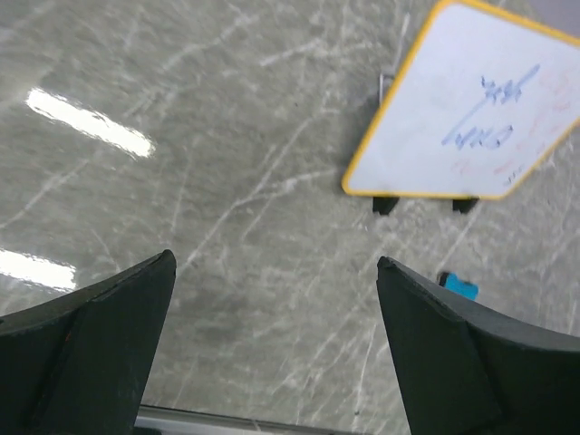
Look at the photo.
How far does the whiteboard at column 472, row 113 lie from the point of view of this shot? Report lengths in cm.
37.7
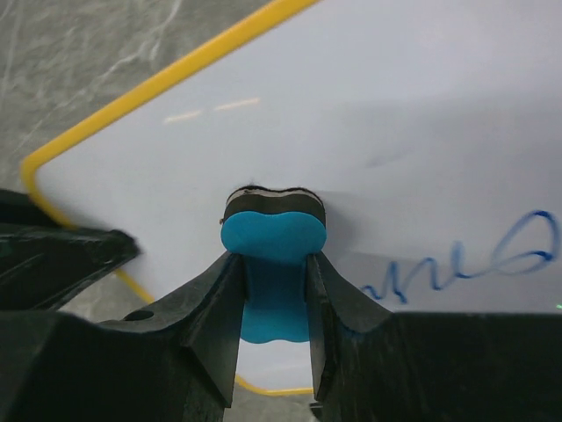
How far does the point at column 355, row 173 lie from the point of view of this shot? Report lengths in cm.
13.0
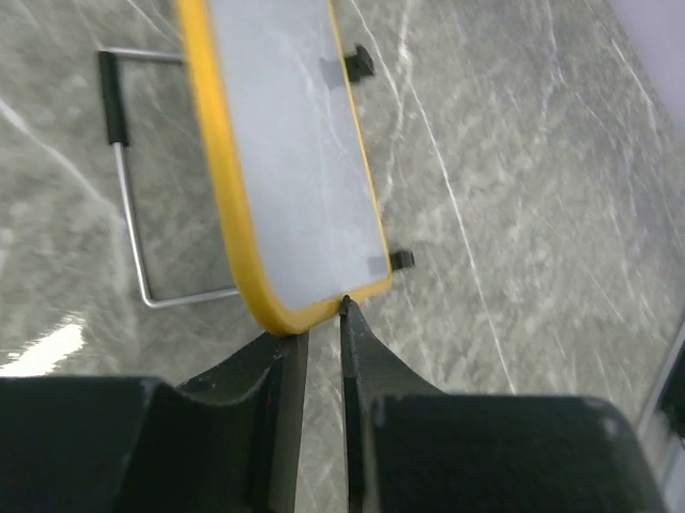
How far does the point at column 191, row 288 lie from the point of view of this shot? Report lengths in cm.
24.8
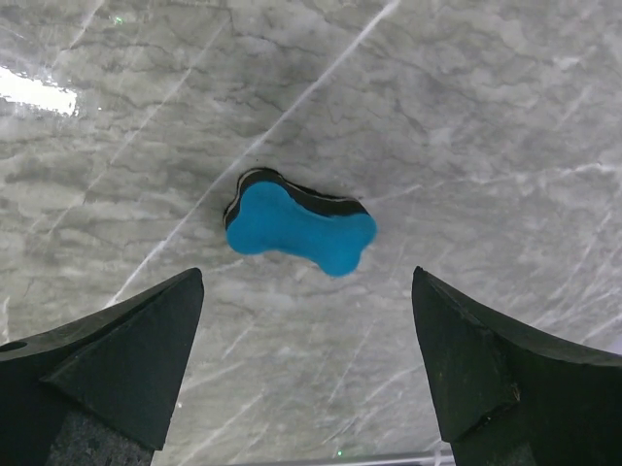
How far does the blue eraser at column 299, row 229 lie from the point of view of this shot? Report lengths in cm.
17.9
